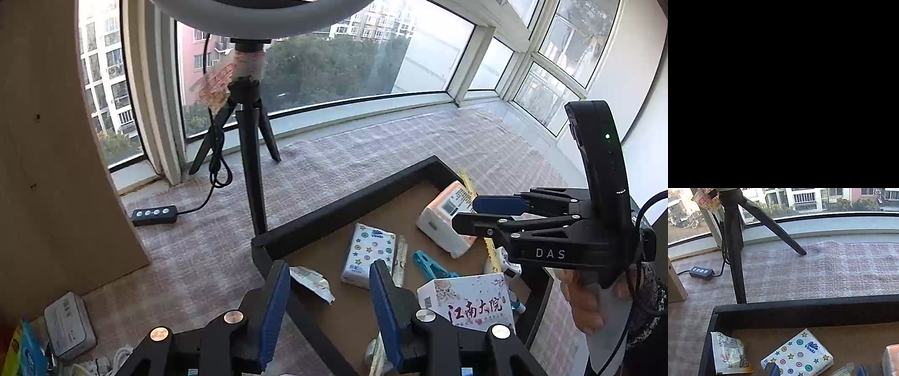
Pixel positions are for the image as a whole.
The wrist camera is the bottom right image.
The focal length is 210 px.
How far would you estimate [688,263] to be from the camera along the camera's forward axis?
1.512 feet

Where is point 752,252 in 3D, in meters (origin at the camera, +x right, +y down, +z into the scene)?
(-0.063, -0.061, 0.424)

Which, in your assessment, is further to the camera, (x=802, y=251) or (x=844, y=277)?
(x=802, y=251)

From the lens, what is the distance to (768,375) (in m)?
0.100

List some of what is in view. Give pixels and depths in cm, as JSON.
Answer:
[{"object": "tray", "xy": [838, 308], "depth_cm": 24.9}]

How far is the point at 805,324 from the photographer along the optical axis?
0.915 feet

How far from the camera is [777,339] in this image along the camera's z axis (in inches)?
11.09

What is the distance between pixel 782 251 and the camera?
0.404 meters

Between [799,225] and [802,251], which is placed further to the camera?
[799,225]

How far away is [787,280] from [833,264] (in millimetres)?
83

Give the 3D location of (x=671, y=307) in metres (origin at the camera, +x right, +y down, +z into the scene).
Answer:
(-0.232, 0.044, 0.383)

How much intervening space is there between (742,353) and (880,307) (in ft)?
0.606

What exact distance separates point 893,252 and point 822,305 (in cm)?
20.0

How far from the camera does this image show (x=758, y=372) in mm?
256

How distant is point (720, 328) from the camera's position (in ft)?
0.917

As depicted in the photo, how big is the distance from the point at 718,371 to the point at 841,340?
162mm

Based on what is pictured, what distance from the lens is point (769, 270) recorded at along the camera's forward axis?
378mm

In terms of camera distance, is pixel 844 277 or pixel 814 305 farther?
pixel 844 277
